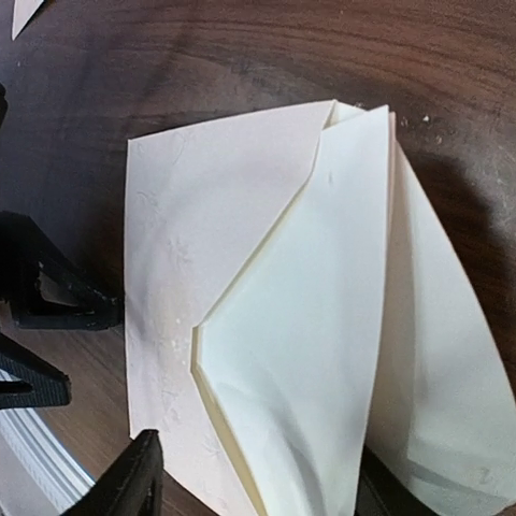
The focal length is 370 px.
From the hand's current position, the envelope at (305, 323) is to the right.
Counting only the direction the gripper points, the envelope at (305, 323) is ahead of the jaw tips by 0.03m.
